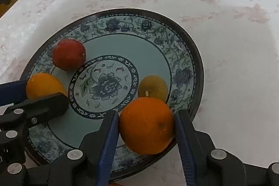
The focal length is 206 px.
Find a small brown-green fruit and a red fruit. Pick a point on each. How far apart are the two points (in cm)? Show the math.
Small brown-green fruit: at (153, 88), depth ≈ 14.4 cm
Red fruit: at (68, 54), depth ≈ 17.8 cm
Offset across the image ≈ 8.1 cm
Depth offset = 17.8 - 14.4 = 3.4 cm
Straight-line distance = sqrt(offset across the image^2 + depth offset^2) = sqrt(8.1^2 + 3.4^2) = 8.8 cm
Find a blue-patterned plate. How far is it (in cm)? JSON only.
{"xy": [181, 45], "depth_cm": 18.1}
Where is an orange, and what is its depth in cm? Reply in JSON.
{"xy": [45, 85], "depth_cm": 15.8}
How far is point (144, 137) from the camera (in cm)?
11.0
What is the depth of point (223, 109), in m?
0.150
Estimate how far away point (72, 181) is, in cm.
6.2
